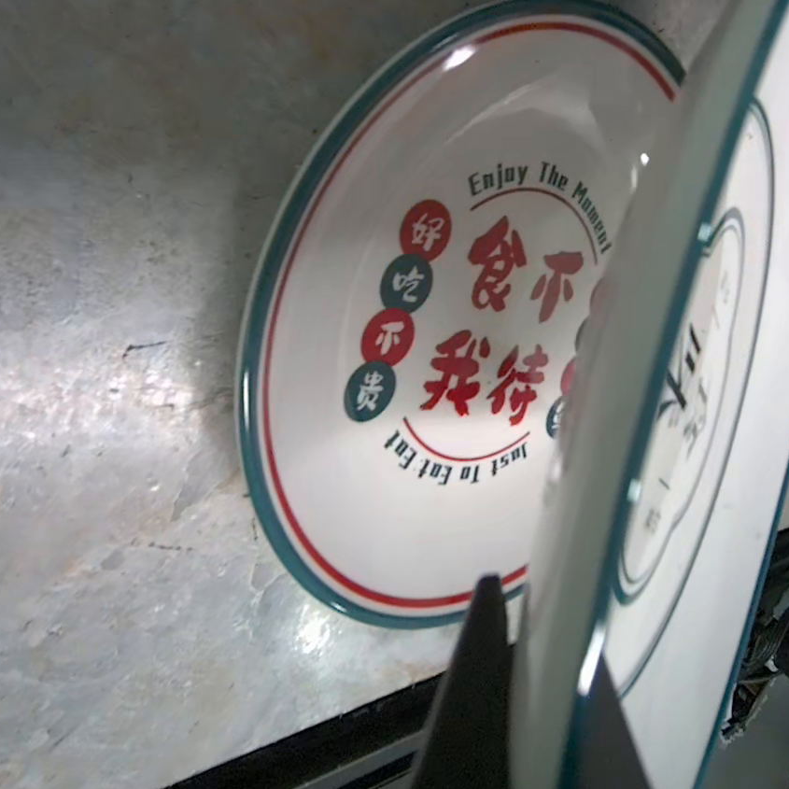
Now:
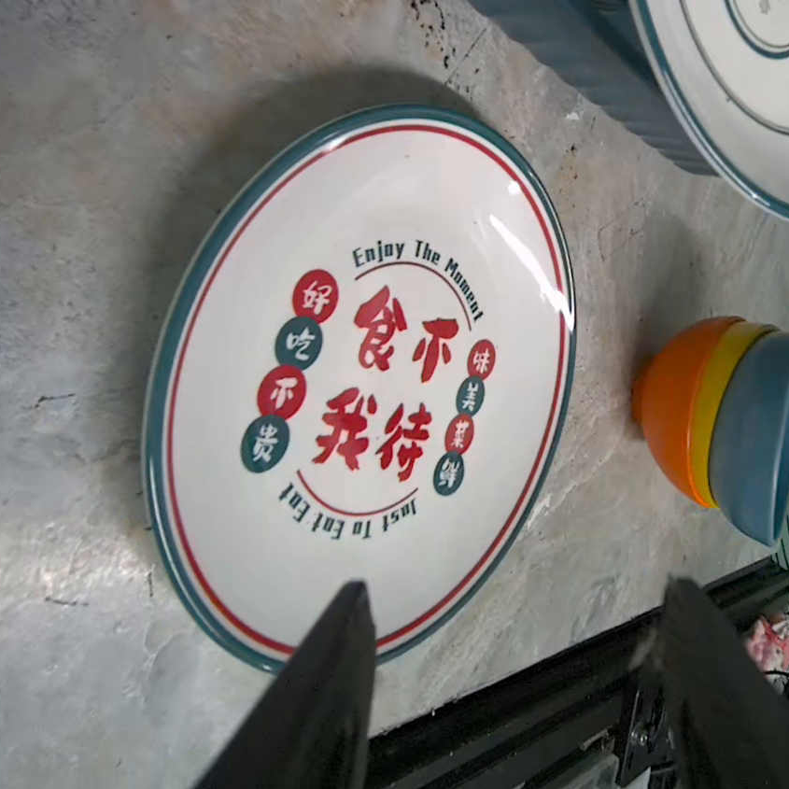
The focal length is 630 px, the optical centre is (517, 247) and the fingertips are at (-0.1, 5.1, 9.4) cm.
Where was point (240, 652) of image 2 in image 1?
[336, 603]
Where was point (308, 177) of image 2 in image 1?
[423, 89]
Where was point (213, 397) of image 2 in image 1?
[313, 344]
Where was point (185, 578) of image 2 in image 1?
[281, 531]
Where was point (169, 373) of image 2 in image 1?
[264, 319]
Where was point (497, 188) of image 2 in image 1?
[640, 97]
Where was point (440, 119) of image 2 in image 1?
[581, 15]
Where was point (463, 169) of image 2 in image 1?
[602, 75]
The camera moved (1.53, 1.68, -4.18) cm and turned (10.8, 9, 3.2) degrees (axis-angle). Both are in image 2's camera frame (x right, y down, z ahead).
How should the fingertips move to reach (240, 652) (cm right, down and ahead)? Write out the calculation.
Same point in image 1: (336, 603)
Lens distortion: small
Without the rotation = (336, 603) rotated by (-10.8, -9, -3.2) degrees = (215, 828)
Disparity in y = 828 - 652 = 176 px
Pixels from centre = 828 - 247 = 581 px
Depth = (focal length * move down - pixels from centre * move ahead) / disparity = (630 * 1.68 - 581 * (-4.18)) / 176 = (1058.4 - (-2428.58)) / 176 = 3486.98 / 176 = 19.8 cm
Right of the camera ~ -8.7 cm
Down from the camera ~ 11.9 cm
Offset = (right, down, depth) - fingertips = (-8.7, 11.9, 19.8) - (-0.1, 5.1, 9.4) = (-8.6, 6.8, 10.4) cm
Between the fingers? no
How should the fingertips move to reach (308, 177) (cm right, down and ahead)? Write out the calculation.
Same point in image 1: (423, 89)
Lens distortion: small, but non-square pixels can throw off triangulation
Estimated depth ~ 20.8 cm
Right of the camera ~ -6.9 cm
Down from the camera ~ -2.1 cm
Offset = (right, down, depth) - fingertips = (-6.9, -2.1, 20.8) - (-0.1, 5.1, 9.4) = (-6.8, -7.2, 11.4) cm
Between the fingers? no
